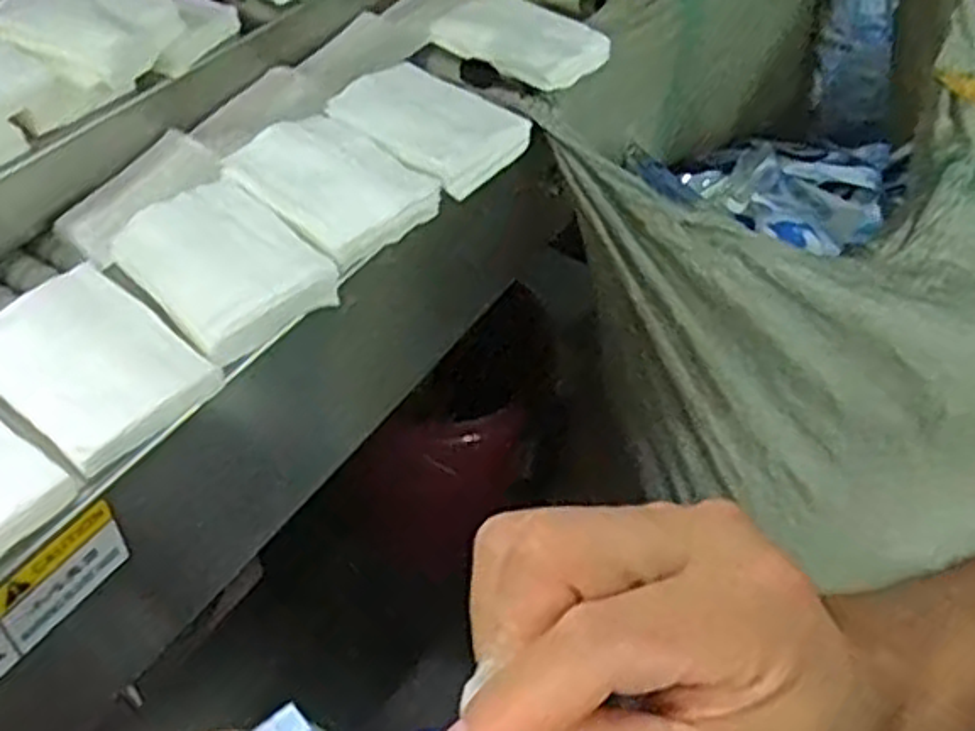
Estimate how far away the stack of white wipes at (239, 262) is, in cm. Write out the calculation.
Edges: (148, 207), (278, 335)
Real size ≈ 8.9 cm
Size in pixels = √((278 − 148)² + (335 − 207)²) = 182 px
Focal length ≈ 960 px
Distance from the camera = focal length × real size ÷ size in pixels = 960 × 8.9 ÷ 182 = 46.9 cm
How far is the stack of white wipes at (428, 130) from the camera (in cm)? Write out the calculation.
Edges: (359, 77), (501, 171)
Real size ≈ 9.9 cm
Size in pixels = √((501 − 359)² + (171 − 77)²) = 170 px
Distance from the camera = focal length × real size ÷ size in pixels = 960 × 9.9 ÷ 170 = 55.9 cm
